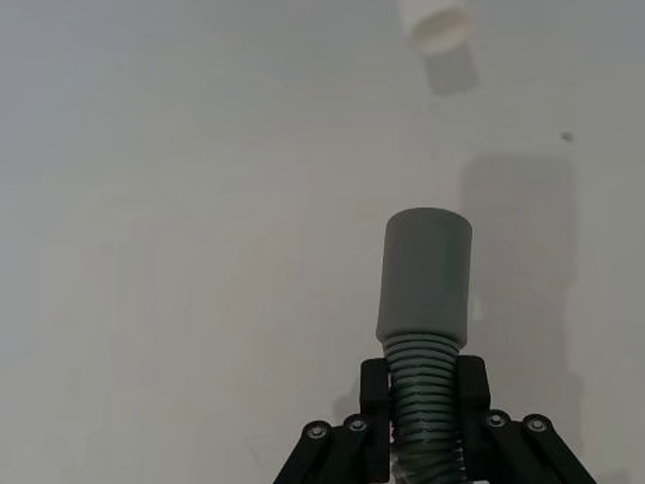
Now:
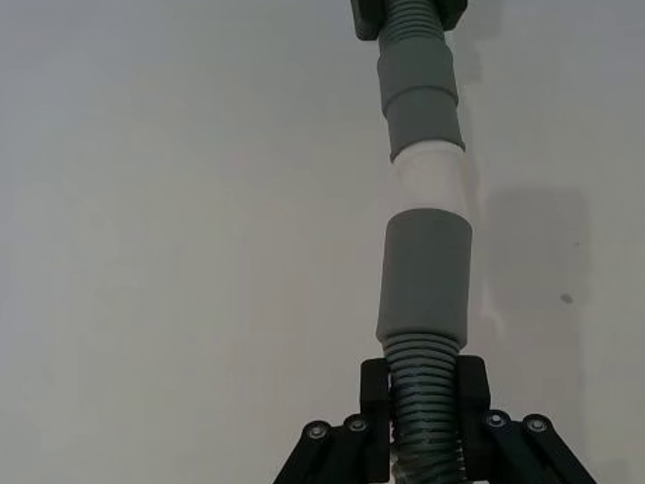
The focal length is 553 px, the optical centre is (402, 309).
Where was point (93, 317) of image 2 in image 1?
[73, 188]
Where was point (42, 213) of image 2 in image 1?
[3, 87]
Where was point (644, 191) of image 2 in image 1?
[634, 15]
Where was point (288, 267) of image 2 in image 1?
[273, 119]
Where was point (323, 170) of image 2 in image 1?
[298, 19]
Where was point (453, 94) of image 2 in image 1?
out of view
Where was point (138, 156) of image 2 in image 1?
[98, 21]
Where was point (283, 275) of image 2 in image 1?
[270, 128]
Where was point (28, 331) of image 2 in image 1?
[6, 208]
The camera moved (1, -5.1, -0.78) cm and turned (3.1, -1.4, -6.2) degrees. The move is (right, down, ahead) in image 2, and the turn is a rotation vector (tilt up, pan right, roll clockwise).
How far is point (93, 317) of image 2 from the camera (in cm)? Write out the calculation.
Match in image 1: (73, 188)
Lens distortion: small
Without the rotation = (73, 188) rotated by (-3.1, 1.4, 6.2) degrees = (108, 187)
Shift in y = 187 - 317 = -130 px
Pixels from centre = 187 - 309 = -122 px
Depth = (focal length × move down - pixels from centre × move ahead) / shift = (553 × (-5.1) - (-122) × (-0.78)) / (-130) = (-2820.3 - 95.16) / (-130) = -2915.46 / (-130) = 22.4 cm
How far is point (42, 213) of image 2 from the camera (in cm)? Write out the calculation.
Match in image 1: (3, 87)
Lens distortion: small
Without the rotation = (3, 87) rotated by (-3.1, 1.4, 6.2) degrees = (55, 85)
Shift in y = 85 - 213 = -128 px
Pixels from centre = 85 - 309 = -224 px
Depth = (focal length × move down - pixels from centre × move ahead) / shift = (553 × (-5.1) - (-224) × (-0.78)) / (-128) = (-2820.3 - 174.72) / (-128) = -2995.02 / (-128) = 23.4 cm
